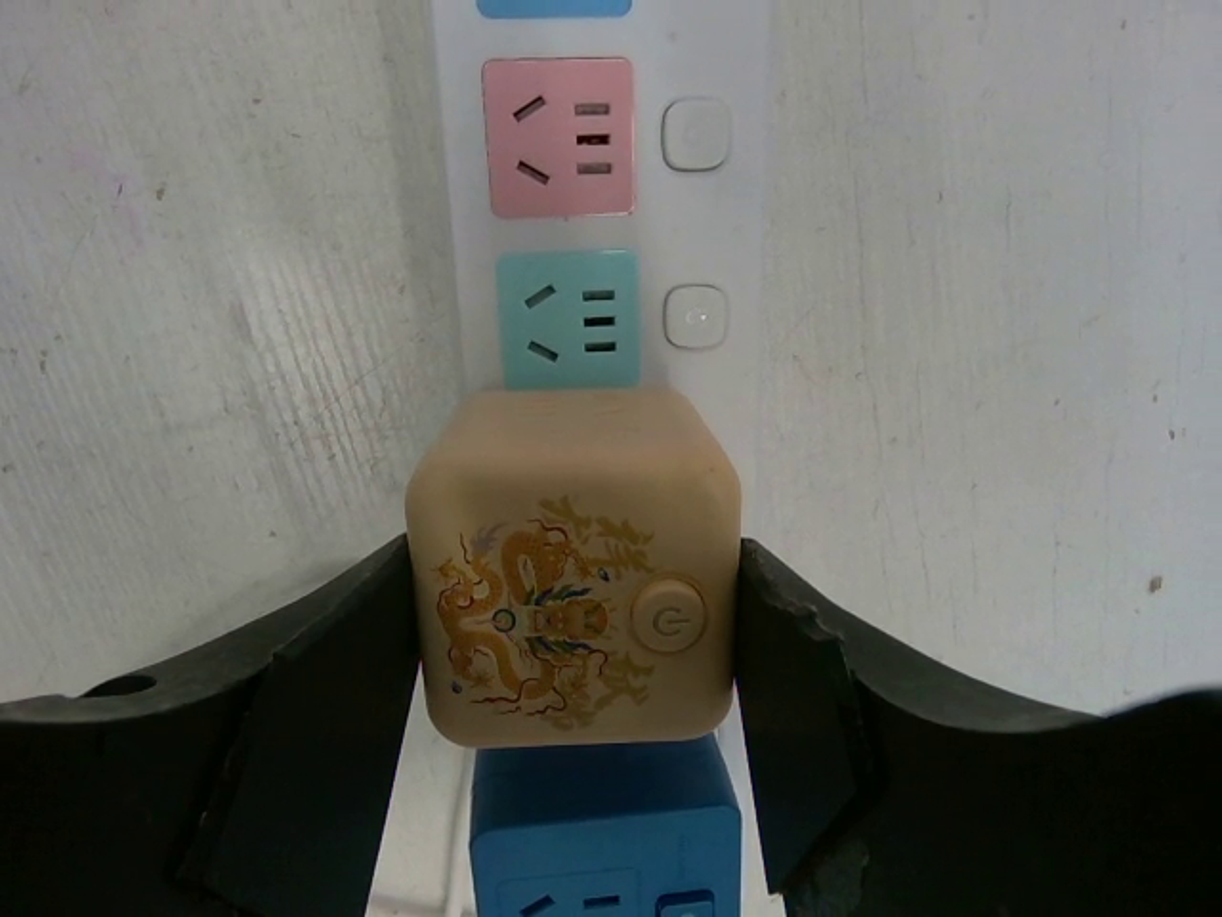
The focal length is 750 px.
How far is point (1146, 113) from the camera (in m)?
0.212
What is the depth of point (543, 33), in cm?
16.3
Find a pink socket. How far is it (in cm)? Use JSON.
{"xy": [558, 159], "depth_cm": 17.1}
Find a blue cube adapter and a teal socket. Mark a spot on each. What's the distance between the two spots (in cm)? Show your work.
Blue cube adapter: at (610, 841), depth ≈ 15.9 cm
Teal socket: at (568, 314), depth ≈ 18.2 cm
Difference across the image ≈ 11.8 cm
Depth difference = 18.2 - 15.9 = 2.3 cm
Total distance = √(difference across the image² + depth difference²) = √(11.8² + 2.3²) = 12.0 cm
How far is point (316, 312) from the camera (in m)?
0.204
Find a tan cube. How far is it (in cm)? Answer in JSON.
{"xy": [571, 595], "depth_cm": 12.6}
